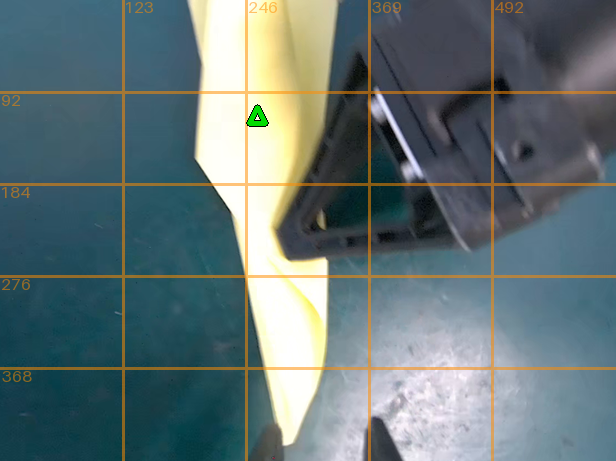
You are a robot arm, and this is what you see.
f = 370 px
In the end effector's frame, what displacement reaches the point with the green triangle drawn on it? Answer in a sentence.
I'd say 2.6 cm left, 4.7 cm up and 9.5 cm forward.
